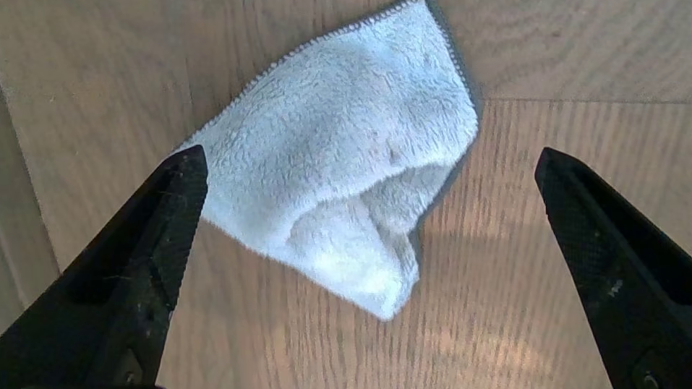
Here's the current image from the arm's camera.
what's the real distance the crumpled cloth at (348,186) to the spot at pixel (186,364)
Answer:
approx. 230 mm
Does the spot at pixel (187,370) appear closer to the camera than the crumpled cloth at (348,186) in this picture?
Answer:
no
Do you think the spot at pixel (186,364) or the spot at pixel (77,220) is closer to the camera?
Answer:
the spot at pixel (77,220)
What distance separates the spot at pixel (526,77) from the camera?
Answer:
approx. 228 mm
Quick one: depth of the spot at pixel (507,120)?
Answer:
approx. 240 mm
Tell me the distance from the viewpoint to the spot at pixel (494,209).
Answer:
approx. 264 mm
